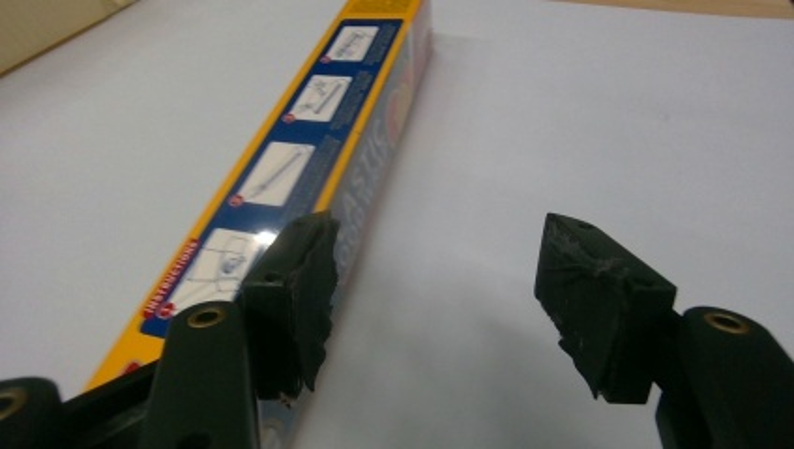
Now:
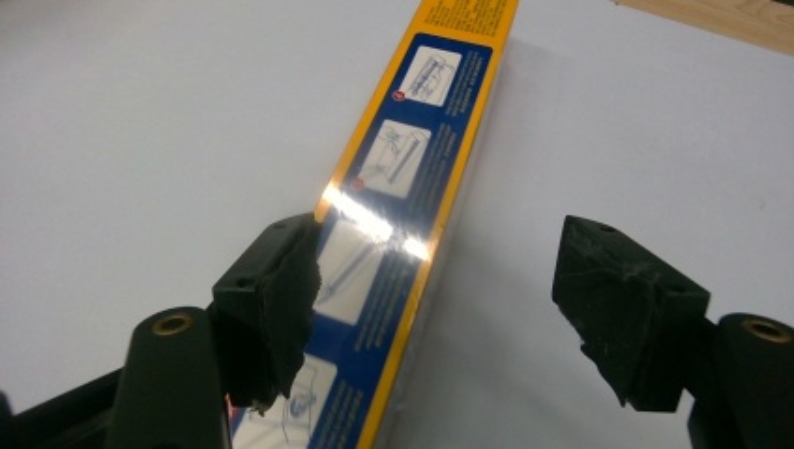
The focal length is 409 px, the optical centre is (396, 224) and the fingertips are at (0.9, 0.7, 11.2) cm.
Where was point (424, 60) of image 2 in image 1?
[347, 34]
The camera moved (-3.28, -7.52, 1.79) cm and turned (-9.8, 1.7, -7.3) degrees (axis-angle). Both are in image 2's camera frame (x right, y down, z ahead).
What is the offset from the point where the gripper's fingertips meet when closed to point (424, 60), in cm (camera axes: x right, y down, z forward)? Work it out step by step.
In image 1: (347, 34)
Lens distortion: small
Without the rotation = (347, 34) rotated by (9.8, -1.7, 7.3) degrees = (361, -66)
Disparity in y = -66 - 60 = -126 px
Pixels from centre = -66 - 224 = -290 px
Depth = (focal length · move down - pixels from centre · move ahead) / disparity = (409 · (-7.52) - (-290) · 1.79) / (-126) = (-3075.68 - (-519.1)) / (-126) = -2556.58 / (-126) = 20.3 cm
Right of the camera = (x - centre x) · depth / focal length = (424 - 396) · 20.3 / 409 = 1.4 cm
Down from the camera = (y - centre y) · depth / focal length = (60 - 224) · 20.3 / 409 = -8.1 cm
From the fingertips = (right, down, depth) - fingertips = (1.4, -8.1, 20.3) - (0.9, 0.7, 11.2) = (0.5, -8.8, 9.1) cm
Would closing now pinch that exact spot? no
